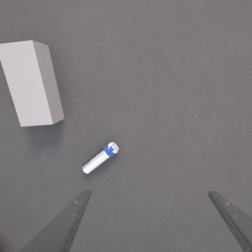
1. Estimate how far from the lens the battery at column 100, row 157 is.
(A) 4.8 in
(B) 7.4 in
B
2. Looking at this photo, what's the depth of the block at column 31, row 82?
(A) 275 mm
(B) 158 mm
B
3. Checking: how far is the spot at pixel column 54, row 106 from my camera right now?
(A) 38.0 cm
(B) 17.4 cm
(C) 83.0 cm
B
